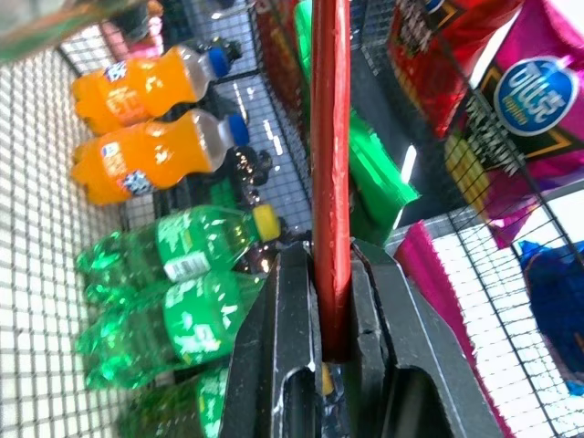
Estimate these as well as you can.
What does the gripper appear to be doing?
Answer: Holding a long red object near baskets of drinks and snacks
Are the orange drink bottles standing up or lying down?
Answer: Lying on their sides
Tell me the distance from the viewpoint to the surface at column 534, row 61. A rough figure will do.
Answer: 0.24 m
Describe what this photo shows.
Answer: A dark gripper holds a long red object upright in the middle of the view. Behind it are wire mesh baskets, with orange and green plastic drink bottles lying on the left and colorful snack packets on the right. The view looks into the baskets from the gripper.
Could you estimate how far the surface at column 78, row 397 is from the camera? A rough figure will do.
Answer: 0.24 m
